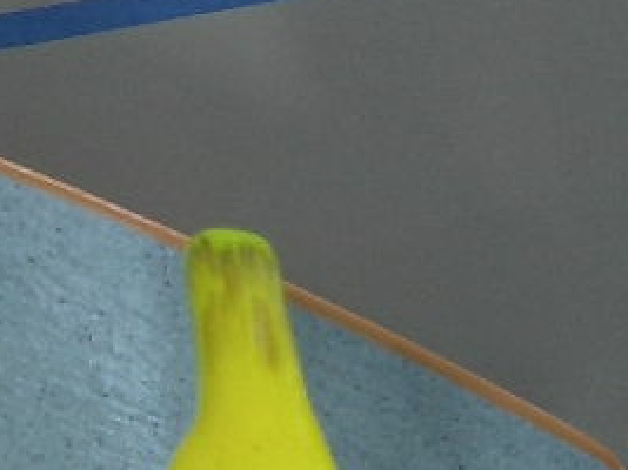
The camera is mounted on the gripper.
**Question:** Tell me the depth offset from the surface at (212,320) to the surface at (608,419). Roughly is fine.
**Answer:** 16 centimetres

**Question:** Tell me the depth offset from the surface at (76,19) to the surface at (551,400). Roughly is fine.
**Answer:** 6 centimetres

**Question:** Tell me the depth offset from the surface at (15,414) to the surface at (398,240). Roughly is fine.
**Answer:** 9 centimetres

**Question:** Work out how far the surface at (608,419) is from the surface at (15,414). Roughly is fine.
**Answer:** 20 centimetres

**Question:** What's the camera depth reading for the surface at (466,52)? Roughly is fine.
**Answer:** 35 centimetres

